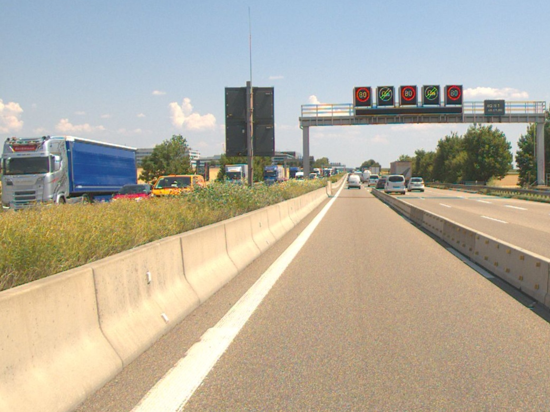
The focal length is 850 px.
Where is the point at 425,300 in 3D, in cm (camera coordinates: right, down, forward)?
(194, 117, 1086)

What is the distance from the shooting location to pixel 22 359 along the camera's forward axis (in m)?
5.45

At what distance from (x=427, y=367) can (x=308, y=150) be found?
6523cm

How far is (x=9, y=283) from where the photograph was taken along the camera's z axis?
6.31 metres

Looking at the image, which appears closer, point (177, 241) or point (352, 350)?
point (352, 350)

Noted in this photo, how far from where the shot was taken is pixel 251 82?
31.6 m

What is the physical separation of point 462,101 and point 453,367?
67.6 m

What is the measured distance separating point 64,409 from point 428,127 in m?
66.7

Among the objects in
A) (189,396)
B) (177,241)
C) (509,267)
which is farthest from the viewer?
(509,267)

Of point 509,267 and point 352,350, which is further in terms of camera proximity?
point 509,267

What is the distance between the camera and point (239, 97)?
31.9 meters

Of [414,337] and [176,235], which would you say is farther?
[176,235]

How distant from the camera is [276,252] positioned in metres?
18.3

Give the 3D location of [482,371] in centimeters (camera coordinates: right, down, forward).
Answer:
(168, 129, 682)

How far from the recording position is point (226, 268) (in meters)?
13.1

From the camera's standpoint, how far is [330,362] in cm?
721

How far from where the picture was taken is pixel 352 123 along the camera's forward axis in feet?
234

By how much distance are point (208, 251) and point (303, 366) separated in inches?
207

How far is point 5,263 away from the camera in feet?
23.0

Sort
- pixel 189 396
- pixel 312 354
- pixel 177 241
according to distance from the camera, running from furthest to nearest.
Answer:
pixel 177 241
pixel 312 354
pixel 189 396

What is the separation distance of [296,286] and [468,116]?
60.6 m

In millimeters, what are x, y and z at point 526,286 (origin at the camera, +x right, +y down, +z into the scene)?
(3442, 1063, 11410)

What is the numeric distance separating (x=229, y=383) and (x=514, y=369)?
7.70ft
